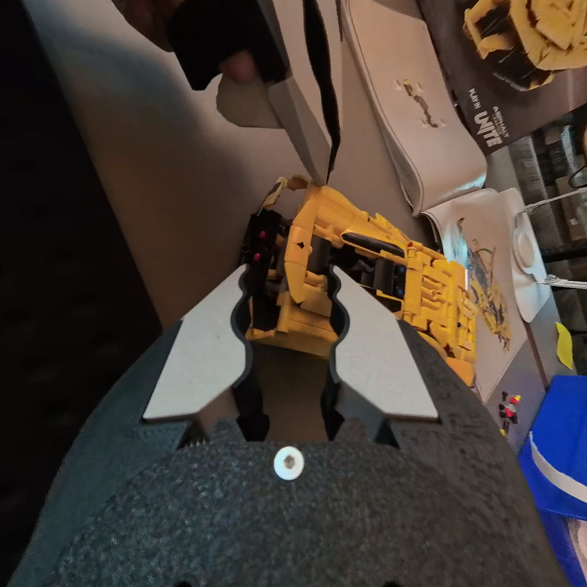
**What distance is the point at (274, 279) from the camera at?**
About 16.3 cm

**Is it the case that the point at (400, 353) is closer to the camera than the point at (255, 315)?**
Yes

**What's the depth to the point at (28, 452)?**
About 10.2 cm

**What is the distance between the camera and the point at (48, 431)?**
About 10.6 cm

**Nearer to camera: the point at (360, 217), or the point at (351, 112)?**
The point at (360, 217)

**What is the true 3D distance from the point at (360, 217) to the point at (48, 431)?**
About 20.8 cm

